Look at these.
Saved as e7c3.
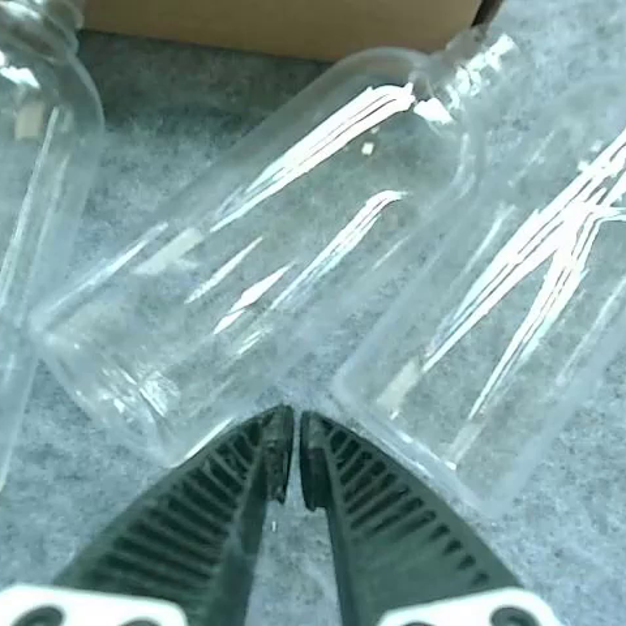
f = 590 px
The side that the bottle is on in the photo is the left.
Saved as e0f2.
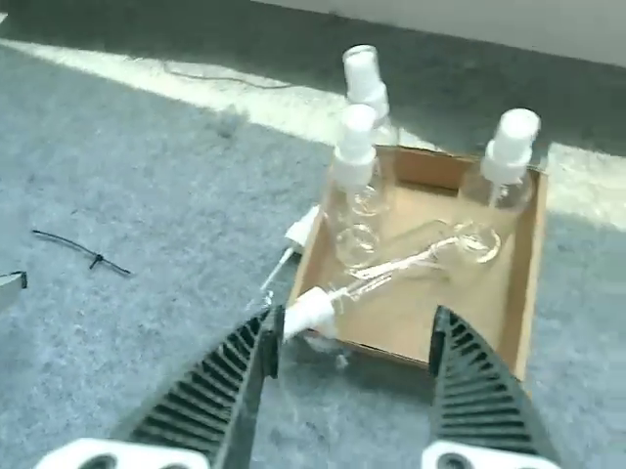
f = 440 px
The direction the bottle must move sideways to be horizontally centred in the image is left.
